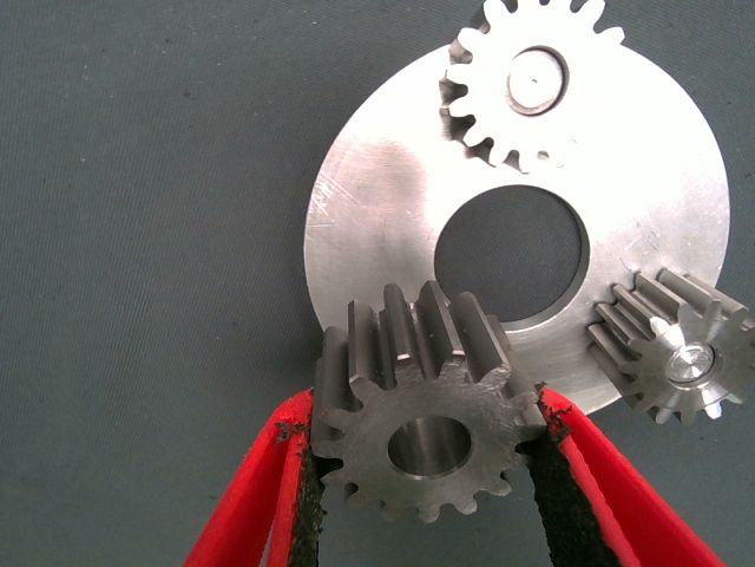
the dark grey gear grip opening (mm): 36
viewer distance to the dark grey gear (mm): 77
